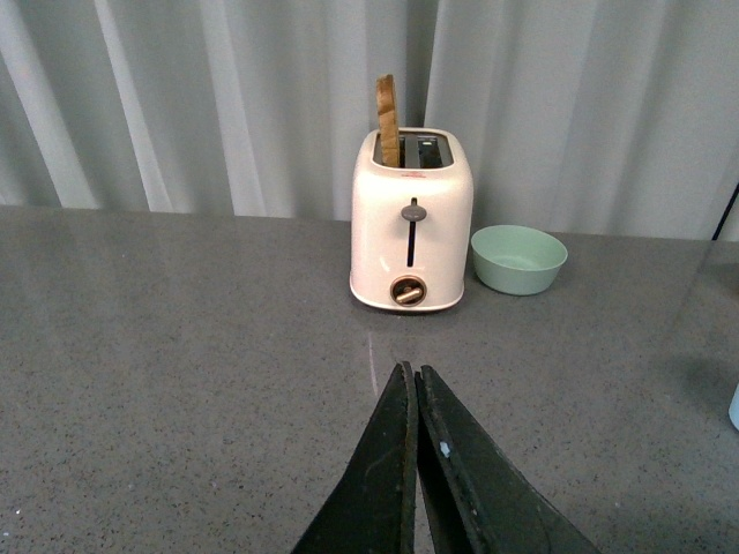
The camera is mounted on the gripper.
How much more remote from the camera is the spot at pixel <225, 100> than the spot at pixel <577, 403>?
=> By about 0.242 m.
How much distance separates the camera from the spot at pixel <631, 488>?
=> That's 0.348 m.
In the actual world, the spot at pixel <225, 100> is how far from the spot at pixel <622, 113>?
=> Around 0.559 m.
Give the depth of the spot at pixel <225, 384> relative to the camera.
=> Roughly 0.439 m from the viewpoint.
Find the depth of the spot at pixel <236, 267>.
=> It's roughly 0.634 m from the lens.
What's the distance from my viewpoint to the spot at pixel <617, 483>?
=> Roughly 0.352 m from the viewpoint.
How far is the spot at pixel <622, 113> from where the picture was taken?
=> About 0.628 m from the camera.
